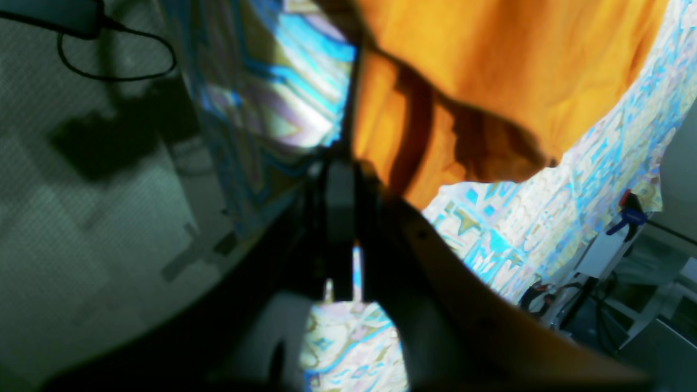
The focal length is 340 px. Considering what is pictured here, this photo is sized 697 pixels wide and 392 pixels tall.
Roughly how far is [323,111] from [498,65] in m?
0.08

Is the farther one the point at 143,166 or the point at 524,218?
the point at 143,166

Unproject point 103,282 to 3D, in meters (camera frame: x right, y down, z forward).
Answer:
(-0.628, 0.222, 0.845)

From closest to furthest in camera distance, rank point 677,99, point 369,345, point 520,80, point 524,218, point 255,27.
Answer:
point 255,27 < point 520,80 < point 369,345 < point 524,218 < point 677,99

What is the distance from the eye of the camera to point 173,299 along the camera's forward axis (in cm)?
99.9

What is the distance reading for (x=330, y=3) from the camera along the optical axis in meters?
0.10

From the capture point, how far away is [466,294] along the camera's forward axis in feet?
0.21

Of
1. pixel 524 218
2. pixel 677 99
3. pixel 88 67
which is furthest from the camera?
pixel 88 67

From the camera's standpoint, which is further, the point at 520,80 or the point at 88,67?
the point at 88,67

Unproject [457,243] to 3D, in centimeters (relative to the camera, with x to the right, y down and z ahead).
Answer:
(7.3, 3.2, 22.5)

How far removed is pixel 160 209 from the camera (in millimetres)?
854

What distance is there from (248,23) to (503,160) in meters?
0.13

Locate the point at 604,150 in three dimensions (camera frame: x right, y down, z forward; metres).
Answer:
(0.259, -0.046, 0.343)

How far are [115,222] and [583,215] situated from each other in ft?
3.10

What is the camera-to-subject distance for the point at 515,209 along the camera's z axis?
0.872 ft

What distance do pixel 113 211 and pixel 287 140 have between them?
2.834 ft

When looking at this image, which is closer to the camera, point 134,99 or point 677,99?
point 677,99

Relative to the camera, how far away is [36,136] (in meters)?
0.65

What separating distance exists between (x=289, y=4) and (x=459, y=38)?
6.6 centimetres

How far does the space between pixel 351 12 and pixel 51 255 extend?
952 millimetres

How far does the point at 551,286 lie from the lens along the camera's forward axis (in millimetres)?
579

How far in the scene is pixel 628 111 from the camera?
32.1cm

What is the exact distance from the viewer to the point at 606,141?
33.2 centimetres
